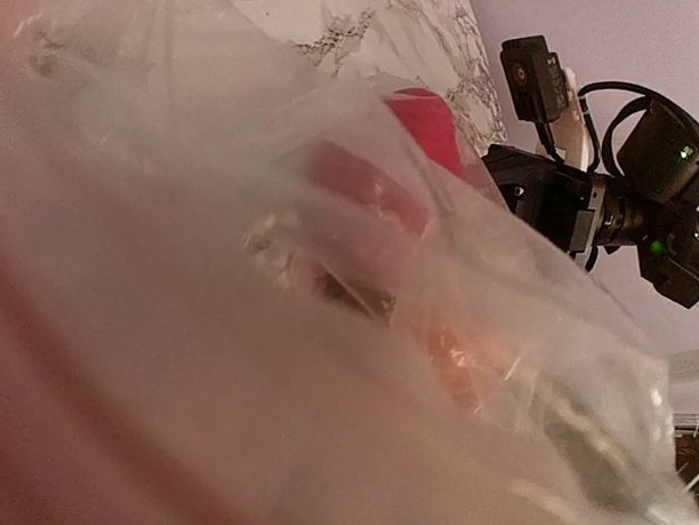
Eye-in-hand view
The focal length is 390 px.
### In this picture, how far from the camera is the spot at <130, 112> in cm? Use a full sentence.
The spot at <130, 112> appears at a camera distance of 11.6 centimeters.

### How far does the camera sit from the spot at <354, 45> in cm? Use a full sentence.
The distance from the camera to the spot at <354, 45> is 22.9 centimeters.

### Which is nearest the camera out of the spot at <59, 40> and the spot at <601, 37>? Use a full sentence.
In the comparison between the spot at <59, 40> and the spot at <601, 37>, the closer to the camera is the spot at <59, 40>.

### is the spot at <289, 68> behind the spot at <206, 44> depth-wise
Yes or no?
Yes

### Camera-to-spot at <644, 273> range in cm? Use a full sentence.
Seen from the camera, the spot at <644, 273> lies at a depth of 24.0 centimeters.

